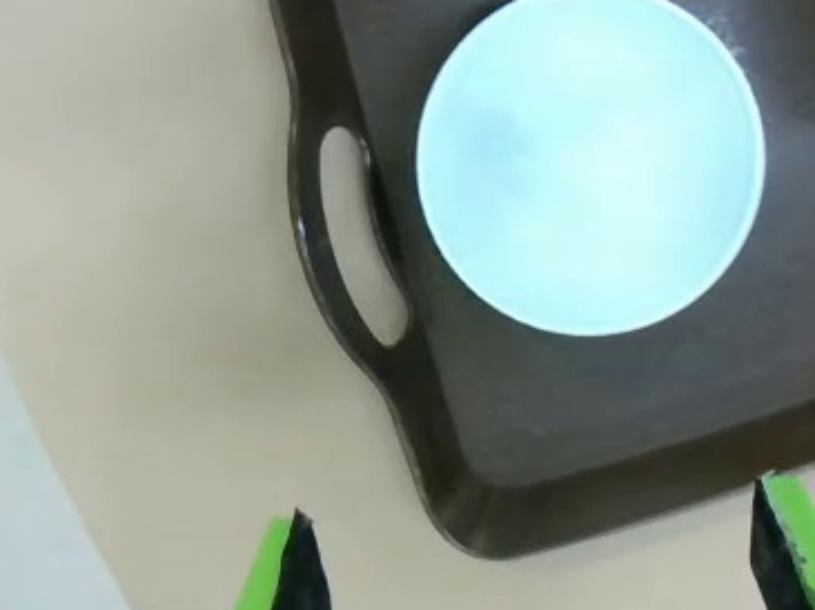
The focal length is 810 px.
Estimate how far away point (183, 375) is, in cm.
31.6
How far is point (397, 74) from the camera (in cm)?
30.0
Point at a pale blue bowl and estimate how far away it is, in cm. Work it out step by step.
Location: (588, 130)
Endpoints: (417, 159), (764, 159)
Apparent span = 764 − 417 = 347 px
True span ≈ 11.5 cm
Distance = focal length × true span ÷ apparent span = 810 × 11.5 ÷ 347 = 26.8 cm
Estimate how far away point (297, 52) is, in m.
0.276
